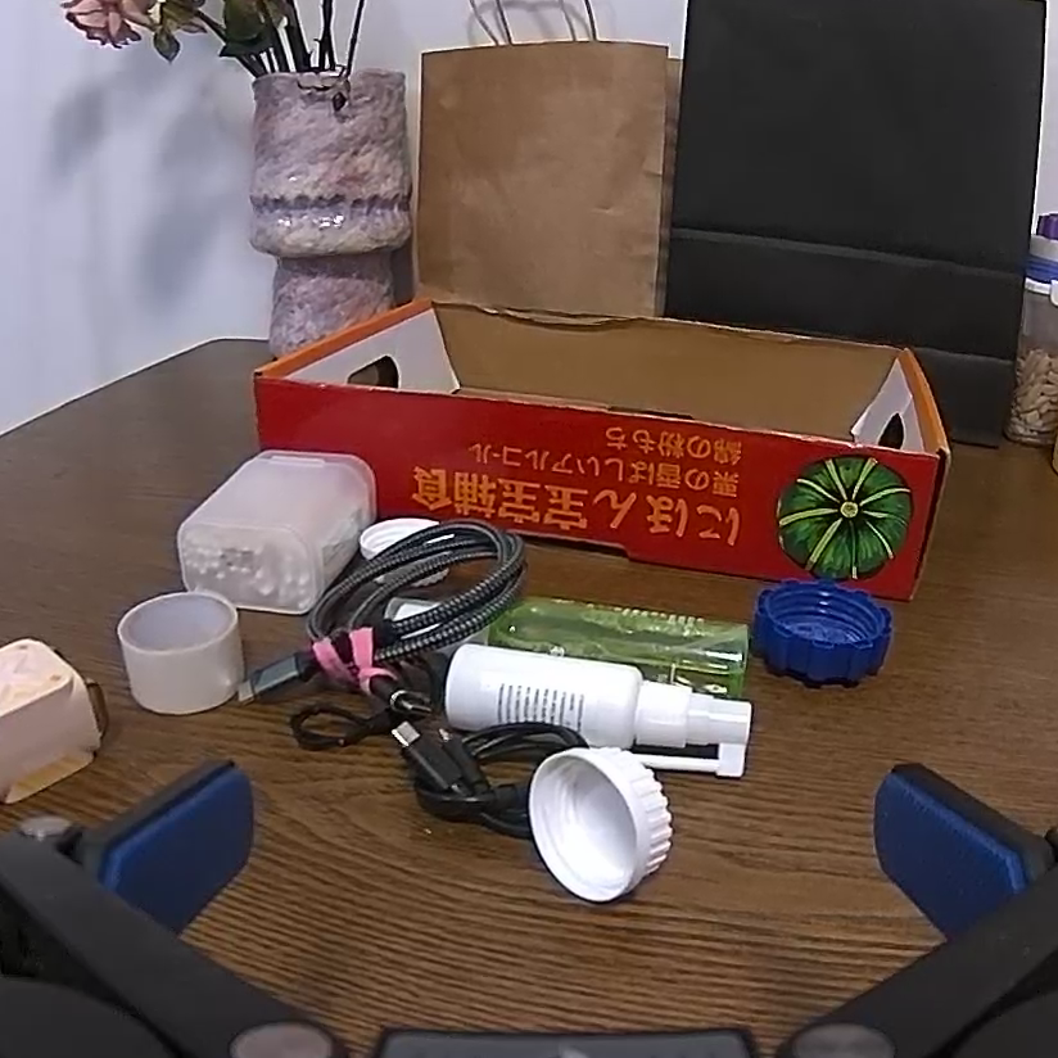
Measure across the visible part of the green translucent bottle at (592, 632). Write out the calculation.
Physical size ~ 8.7 cm
Edge pixels: (504, 615), (745, 663)
Apparent size = sqrt((745 - 504)**2 + (663 - 615)**2) = 246 px
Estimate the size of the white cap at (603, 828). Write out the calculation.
Physical size ~ 4.2 cm
Edge pixels: (573, 749), (627, 892)
Apparent size = sqrt((627 - 573)**2 + (892 - 749)**2) = 153 px
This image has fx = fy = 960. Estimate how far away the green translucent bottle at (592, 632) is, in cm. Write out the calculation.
Distance = focal length * physical size / apparent size = 960 * 8.7 / 246 = 34.0 cm
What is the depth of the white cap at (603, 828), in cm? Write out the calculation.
Distance = focal length * physical size / apparent size = 960 * 4.2 / 153 = 26.4 cm
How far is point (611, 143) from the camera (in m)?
0.688
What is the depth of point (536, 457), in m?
0.437
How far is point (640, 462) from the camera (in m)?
0.425
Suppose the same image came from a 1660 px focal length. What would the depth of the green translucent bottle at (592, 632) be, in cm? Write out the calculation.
Distance = focal length * physical size / apparent size = 1660 * 8.7 / 246 = 58.7 cm
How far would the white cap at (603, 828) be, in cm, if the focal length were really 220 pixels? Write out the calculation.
Distance = focal length * physical size / apparent size = 220 * 4.2 / 153 = 6.0 cm
